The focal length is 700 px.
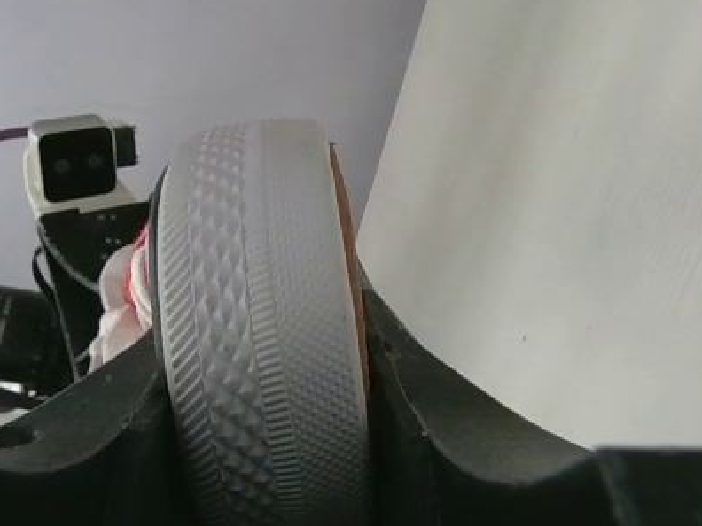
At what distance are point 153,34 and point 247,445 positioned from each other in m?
0.760

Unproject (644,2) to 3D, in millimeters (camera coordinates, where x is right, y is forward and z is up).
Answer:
(180, 427, 161)

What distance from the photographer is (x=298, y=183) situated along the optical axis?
9.7 centimetres

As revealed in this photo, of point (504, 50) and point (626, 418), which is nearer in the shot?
point (626, 418)

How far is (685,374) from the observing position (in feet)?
1.212

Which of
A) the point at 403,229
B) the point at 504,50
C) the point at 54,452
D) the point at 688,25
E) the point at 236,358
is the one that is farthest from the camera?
the point at 403,229

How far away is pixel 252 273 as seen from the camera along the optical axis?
0.291 feet

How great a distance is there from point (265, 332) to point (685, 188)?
0.355 meters

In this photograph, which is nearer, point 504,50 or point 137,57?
point 504,50

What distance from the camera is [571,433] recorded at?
450 mm

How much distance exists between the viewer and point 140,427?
77mm

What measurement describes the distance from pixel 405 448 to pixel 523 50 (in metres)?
0.535

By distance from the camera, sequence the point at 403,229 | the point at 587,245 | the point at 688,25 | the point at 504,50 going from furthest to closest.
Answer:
the point at 403,229, the point at 504,50, the point at 587,245, the point at 688,25

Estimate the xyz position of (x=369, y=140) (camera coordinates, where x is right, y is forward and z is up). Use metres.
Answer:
(0.023, 0.883, 0.157)

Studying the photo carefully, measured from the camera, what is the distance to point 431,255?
674 mm

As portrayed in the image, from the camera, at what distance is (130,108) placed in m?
0.793

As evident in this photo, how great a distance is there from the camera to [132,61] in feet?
2.523

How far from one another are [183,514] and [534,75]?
51.0 cm

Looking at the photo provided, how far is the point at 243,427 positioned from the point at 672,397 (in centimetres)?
34.3

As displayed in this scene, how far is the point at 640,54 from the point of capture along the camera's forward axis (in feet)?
1.391

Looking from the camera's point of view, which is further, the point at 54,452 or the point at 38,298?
the point at 38,298

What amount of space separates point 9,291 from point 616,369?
36.0 cm

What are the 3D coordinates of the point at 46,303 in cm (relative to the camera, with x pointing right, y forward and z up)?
(-18.2, 40.6, -2.5)
